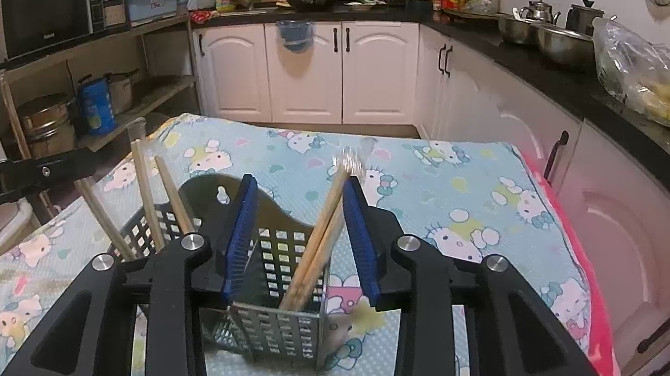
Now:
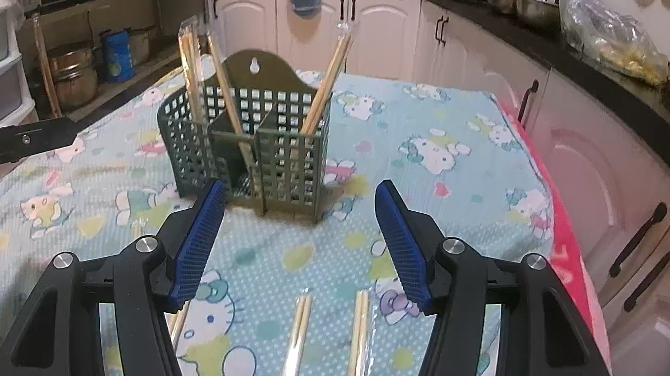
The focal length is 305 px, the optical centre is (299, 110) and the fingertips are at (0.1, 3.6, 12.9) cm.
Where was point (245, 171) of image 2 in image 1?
[224, 321]
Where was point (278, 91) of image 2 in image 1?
[259, 227]
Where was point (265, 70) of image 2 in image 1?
[237, 203]
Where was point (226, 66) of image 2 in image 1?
[185, 193]
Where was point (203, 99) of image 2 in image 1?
[164, 224]
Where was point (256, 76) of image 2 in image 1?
[226, 207]
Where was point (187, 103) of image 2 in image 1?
[145, 230]
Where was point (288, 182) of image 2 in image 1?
[280, 338]
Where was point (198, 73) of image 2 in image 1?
[153, 193]
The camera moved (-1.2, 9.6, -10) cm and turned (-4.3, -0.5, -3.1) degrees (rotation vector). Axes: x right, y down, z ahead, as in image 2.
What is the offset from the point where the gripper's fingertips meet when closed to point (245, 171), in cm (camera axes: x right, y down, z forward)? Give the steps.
Same point in image 1: (224, 321)
Lens distortion: too large to triangulate
Depth by eye ≈ 33.7 cm
Right of the camera ≈ -6.2 cm
Down from the camera ≈ 6.9 cm
From the fingertips = (right, down, depth) - fingertips = (-6.2, 6.9, 33.7) - (0.1, 3.6, 12.9) = (-6.3, 3.3, 20.8) cm
Between the fingers? no
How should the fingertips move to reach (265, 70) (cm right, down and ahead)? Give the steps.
Same point in image 1: (237, 203)
Lens distortion: small
Corrected for the turn = (237, 203) rotated by (4.3, 0.5, 3.1) degrees = (237, 175)
Parallax in y = 175 - 70 = 105 px
Pixels from centre = 175 - 110 = 65 px
Depth = (focal length · move down - pixels from centre · move ahead) / parallax = (305 · 9.6 - 65 · (-10)) / 105 = (2928 - (-650)) / 105 = 3578 / 105 = 34.1 cm
Right of the camera = (x - centre x) · depth / focal length = (265 - 299) · 34.1 / 305 = -3.8 cm
Down from the camera = (y - centre y) · depth / focal length = (70 - 110) · 34.1 / 305 = -4.5 cm
From the fingertips = (right, down, depth) - fingertips = (-3.8, -4.5, 34.1) - (0.1, 3.6, 12.9) = (-3.9, -8.1, 21.2) cm
Between the fingers? no
